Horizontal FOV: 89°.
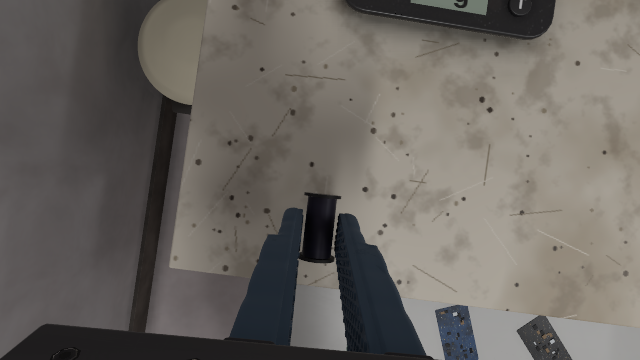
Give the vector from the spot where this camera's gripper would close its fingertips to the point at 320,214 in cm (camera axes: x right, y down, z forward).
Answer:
(0.1, -1.0, -1.2)

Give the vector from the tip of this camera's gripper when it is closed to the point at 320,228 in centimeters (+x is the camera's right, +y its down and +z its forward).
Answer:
(0.1, -0.2, -1.2)

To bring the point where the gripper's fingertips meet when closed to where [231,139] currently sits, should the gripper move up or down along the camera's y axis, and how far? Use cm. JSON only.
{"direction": "up", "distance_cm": 6.3}

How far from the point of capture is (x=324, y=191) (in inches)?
10.54

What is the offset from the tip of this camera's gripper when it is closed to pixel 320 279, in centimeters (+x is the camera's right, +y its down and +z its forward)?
(0.1, 5.1, 6.2)

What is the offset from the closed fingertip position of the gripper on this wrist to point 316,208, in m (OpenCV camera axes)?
(-0.001, -0.014, -0.011)

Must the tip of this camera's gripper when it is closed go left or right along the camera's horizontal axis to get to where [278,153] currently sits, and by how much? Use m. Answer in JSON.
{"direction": "left", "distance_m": 0.033}

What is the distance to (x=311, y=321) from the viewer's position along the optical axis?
38.7 centimetres

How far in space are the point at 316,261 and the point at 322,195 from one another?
0.039 m

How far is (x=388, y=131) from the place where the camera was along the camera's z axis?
270mm

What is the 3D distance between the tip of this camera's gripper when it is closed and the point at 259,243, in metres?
0.079

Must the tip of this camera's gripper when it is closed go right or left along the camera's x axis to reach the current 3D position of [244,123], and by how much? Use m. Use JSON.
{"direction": "left", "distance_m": 0.060}

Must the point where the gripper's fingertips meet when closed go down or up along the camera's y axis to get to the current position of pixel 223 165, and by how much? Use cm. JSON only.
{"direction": "up", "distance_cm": 4.2}

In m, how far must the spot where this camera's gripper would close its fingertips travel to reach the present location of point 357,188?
0.074

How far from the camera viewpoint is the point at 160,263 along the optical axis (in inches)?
41.19

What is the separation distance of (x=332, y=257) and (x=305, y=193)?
0.141 feet

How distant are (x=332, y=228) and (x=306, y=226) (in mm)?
16

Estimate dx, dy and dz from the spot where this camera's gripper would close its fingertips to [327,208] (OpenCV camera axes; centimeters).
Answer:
(0.5, -1.4, -1.1)

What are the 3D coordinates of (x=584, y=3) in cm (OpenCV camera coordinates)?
(22.4, -14.9, 27.8)

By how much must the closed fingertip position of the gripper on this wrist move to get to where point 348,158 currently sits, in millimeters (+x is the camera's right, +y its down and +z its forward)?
(24, -48, 63)
